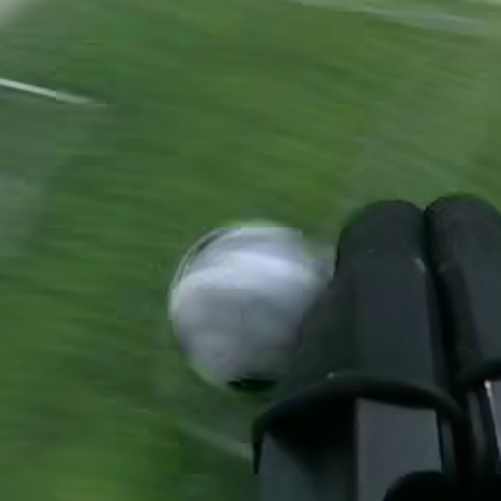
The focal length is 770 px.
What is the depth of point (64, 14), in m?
0.196
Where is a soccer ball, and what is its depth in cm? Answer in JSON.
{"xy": [245, 284], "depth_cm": 9.4}
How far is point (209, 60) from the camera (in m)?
0.176
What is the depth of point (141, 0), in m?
0.197
